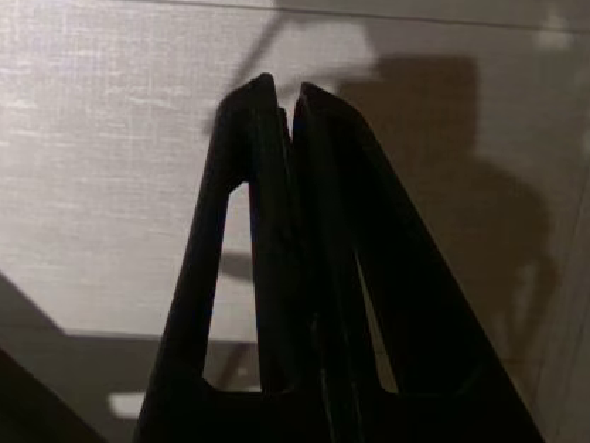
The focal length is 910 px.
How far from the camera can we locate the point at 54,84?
0.46 m

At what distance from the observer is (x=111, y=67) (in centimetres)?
45.6

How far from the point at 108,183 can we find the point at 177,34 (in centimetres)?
9.1

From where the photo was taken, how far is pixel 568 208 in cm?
50.6

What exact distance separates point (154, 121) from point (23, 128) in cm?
6.9

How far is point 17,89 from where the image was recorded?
1.503ft

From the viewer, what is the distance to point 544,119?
0.48m

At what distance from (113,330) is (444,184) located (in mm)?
203

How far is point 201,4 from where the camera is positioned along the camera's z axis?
0.44 meters

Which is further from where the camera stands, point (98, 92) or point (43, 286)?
point (43, 286)

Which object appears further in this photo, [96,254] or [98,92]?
[96,254]

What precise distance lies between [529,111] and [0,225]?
0.29m

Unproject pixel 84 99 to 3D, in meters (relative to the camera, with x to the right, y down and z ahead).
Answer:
(-0.109, -0.063, 0.463)

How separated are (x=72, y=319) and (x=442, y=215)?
215 millimetres

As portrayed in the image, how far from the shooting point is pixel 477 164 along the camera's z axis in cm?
49.0

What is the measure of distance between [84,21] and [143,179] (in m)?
0.09

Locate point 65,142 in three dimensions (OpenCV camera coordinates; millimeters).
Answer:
(-121, -42, 472)

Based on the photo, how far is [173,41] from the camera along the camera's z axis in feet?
1.48

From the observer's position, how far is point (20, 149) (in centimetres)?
47.3

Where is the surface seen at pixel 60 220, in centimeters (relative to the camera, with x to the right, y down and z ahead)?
(-12.9, -0.1, 49.2)
